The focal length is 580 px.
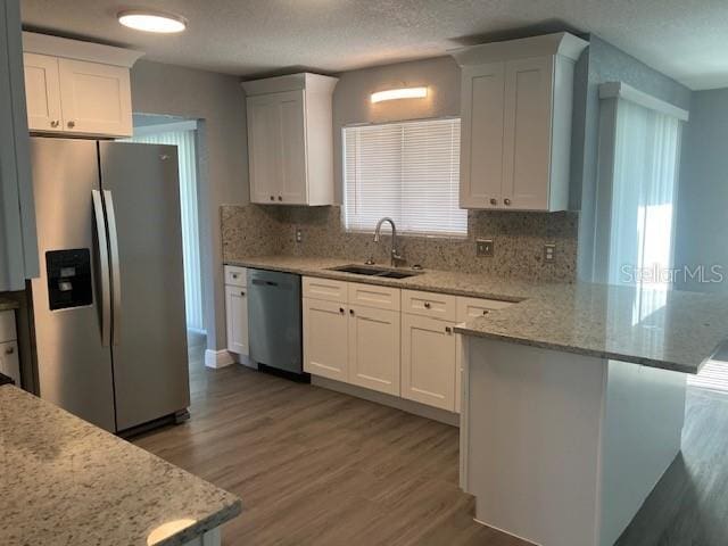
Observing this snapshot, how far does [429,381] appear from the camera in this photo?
379cm

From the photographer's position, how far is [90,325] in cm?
334

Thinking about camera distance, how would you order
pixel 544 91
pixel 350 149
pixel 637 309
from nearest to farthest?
pixel 637 309, pixel 544 91, pixel 350 149

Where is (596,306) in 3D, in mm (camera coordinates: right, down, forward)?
(1192, 172, 2986)

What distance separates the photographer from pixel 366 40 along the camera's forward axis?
3674mm

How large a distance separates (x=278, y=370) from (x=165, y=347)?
1304 mm

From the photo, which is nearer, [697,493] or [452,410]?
[697,493]

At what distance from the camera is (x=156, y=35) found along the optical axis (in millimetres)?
3543

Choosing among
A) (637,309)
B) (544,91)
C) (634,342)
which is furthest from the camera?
(544,91)

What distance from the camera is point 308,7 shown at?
2982mm

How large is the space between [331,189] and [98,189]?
6.81 ft

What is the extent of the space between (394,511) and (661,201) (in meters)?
3.76

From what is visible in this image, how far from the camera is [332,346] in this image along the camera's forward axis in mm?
4324

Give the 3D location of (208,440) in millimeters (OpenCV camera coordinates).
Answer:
(-956, 1033, 3590)

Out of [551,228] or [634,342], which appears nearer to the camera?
[634,342]

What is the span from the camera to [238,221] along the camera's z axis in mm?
5059

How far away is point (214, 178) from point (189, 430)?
2120 mm

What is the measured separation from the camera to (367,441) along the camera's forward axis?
3.57 meters

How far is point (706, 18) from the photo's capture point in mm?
3221

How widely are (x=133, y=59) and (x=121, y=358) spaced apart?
1966 mm

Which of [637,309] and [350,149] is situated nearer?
[637,309]

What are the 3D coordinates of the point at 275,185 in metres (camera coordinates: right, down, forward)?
(-0.75, -0.74, 4.95)

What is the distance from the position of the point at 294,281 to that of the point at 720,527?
303 cm
